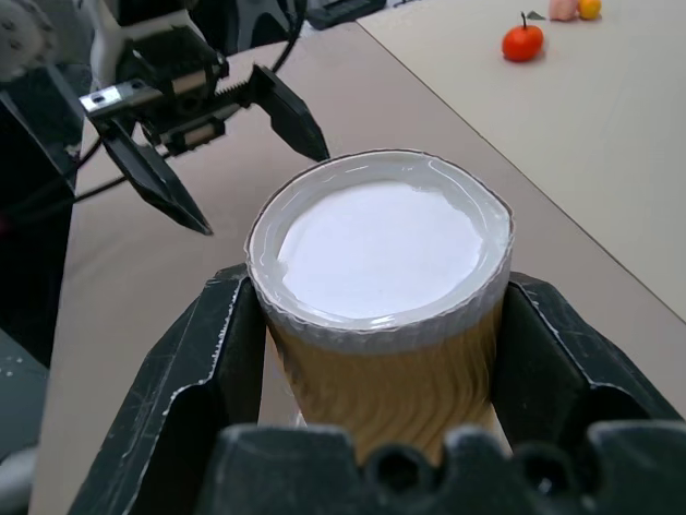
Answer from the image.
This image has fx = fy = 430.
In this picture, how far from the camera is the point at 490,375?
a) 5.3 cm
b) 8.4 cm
b
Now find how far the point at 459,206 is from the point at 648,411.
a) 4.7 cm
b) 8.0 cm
a
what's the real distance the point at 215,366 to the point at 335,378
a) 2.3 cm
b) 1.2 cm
a
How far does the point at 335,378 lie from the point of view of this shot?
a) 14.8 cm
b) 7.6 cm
b
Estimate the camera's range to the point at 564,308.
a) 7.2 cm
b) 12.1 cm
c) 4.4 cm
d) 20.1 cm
a
